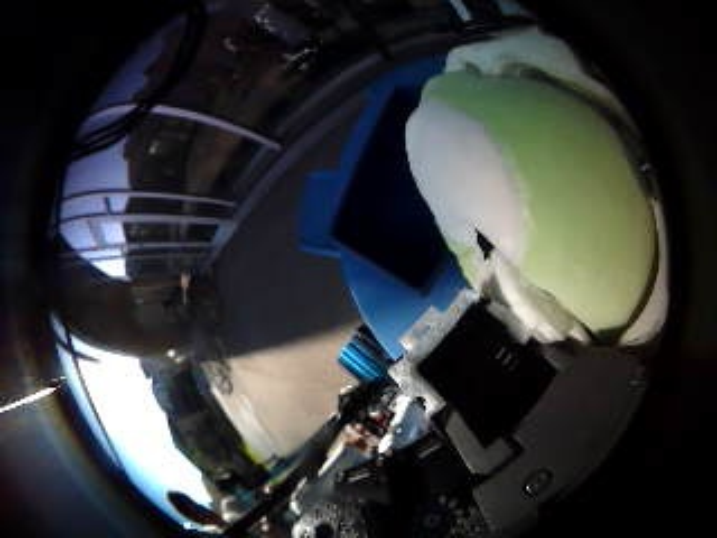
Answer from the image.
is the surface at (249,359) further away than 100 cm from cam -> Yes
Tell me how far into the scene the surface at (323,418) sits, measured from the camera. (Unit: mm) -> 1718
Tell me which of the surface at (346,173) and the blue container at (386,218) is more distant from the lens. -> surface at (346,173)
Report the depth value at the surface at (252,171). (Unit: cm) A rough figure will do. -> 162
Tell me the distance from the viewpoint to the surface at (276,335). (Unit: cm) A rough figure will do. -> 197
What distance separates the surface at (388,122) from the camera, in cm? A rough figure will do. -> 29
